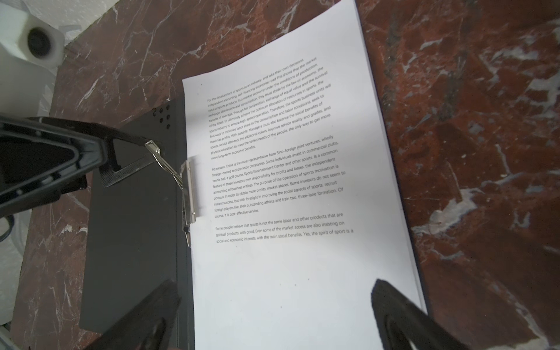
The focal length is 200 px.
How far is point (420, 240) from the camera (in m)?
0.146
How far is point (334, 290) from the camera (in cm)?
16.6
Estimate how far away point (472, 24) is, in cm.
15.0
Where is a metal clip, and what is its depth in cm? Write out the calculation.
Position in the image: (150, 145)
Endpoints: (147, 141), (183, 188)
Size in pixels = √((183 − 147)² + (188 − 141)²) = 59 px
Real size ≈ 6.9 cm
Depth = focal length × real size / size in pixels = 200 × 6.9 / 59 = 23.4 cm
